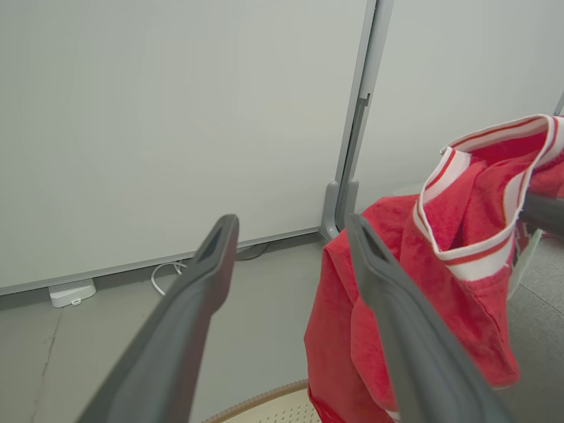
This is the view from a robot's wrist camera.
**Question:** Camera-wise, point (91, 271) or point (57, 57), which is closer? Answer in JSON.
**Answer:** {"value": "point (57, 57)"}

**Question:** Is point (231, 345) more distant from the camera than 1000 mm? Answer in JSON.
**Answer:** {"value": false}

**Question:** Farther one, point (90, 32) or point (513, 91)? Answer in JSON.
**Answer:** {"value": "point (513, 91)"}

